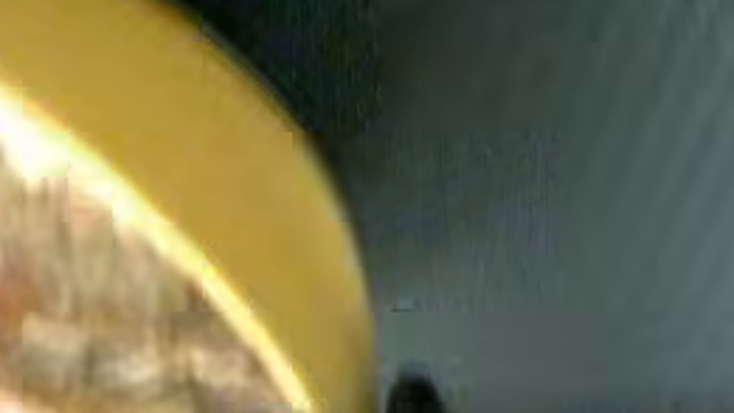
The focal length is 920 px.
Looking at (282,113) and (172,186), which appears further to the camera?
(282,113)

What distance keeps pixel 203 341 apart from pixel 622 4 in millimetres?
68

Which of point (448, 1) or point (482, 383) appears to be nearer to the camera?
point (448, 1)

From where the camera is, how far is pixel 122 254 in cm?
11.7

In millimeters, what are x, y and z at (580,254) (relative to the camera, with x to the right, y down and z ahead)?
(31, 7, 135)

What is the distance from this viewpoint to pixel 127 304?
4.69 inches

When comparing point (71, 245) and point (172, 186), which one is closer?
point (172, 186)

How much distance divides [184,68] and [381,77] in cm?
2.9

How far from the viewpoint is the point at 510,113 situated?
122 mm

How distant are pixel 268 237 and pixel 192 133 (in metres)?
0.01

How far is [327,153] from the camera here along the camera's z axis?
0.13m

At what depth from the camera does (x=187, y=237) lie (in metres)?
0.08

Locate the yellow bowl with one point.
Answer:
(144, 141)

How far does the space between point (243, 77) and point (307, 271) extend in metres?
0.03

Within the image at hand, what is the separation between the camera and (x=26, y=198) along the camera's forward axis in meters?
0.12

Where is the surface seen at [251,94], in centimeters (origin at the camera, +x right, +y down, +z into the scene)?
(-1.4, -1.4, 11.4)

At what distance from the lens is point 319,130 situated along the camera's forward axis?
12.8cm

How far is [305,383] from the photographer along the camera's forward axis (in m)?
0.08
